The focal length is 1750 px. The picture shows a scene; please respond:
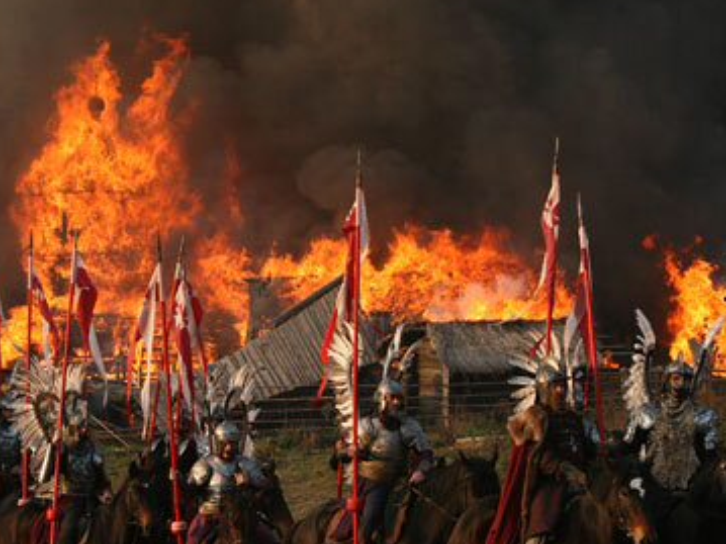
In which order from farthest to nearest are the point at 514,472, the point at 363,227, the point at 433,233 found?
1. the point at 433,233
2. the point at 363,227
3. the point at 514,472

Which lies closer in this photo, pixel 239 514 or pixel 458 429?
pixel 239 514

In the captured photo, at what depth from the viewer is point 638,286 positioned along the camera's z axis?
66231 millimetres

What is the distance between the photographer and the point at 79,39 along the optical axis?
70258mm

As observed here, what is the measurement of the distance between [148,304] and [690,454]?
29.2ft

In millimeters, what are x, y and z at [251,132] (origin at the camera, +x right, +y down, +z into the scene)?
(-4408, -5536, 69109)

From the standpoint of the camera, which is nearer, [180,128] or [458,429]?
[458,429]

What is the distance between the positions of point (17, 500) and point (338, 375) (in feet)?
16.7

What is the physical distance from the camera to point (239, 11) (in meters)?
71.6

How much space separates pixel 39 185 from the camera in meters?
68.0

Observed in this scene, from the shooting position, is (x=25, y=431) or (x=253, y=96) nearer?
(x=25, y=431)

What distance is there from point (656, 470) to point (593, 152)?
154 feet

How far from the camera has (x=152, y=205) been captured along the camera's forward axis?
67.2 metres

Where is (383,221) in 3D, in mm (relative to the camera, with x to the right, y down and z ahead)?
(733, -1856, 64244)

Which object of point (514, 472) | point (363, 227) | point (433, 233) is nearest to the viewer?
point (514, 472)

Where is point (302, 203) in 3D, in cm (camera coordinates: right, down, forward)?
(-236, -267, 6783)

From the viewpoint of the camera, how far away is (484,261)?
63.7m

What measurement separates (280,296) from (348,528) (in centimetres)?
4251

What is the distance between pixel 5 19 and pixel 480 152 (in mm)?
20949

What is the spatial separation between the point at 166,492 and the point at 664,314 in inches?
1760

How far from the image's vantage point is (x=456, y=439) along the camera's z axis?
48443 mm

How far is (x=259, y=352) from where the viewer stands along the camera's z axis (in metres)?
53.8

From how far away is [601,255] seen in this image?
65.7 meters
